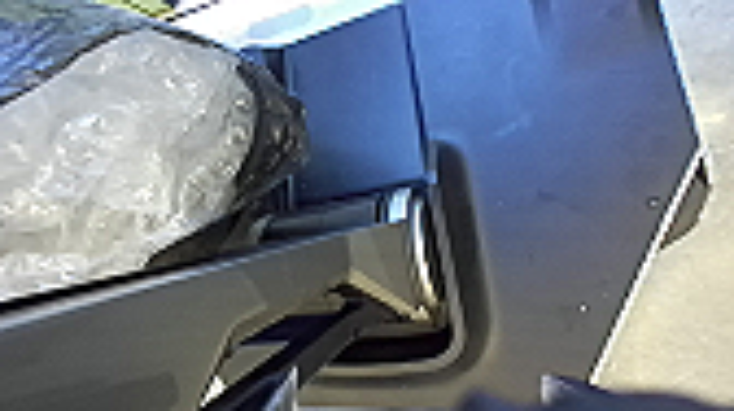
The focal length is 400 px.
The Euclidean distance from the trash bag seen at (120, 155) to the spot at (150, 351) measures 12.0 cm.
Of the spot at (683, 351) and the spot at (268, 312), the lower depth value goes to the spot at (268, 312).
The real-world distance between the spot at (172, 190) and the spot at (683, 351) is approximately 69.6 cm.
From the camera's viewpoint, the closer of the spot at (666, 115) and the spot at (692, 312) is the spot at (666, 115).
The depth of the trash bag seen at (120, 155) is 20.6 cm.
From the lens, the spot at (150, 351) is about 13.2 cm away.
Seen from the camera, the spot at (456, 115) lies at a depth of 40.2 cm.
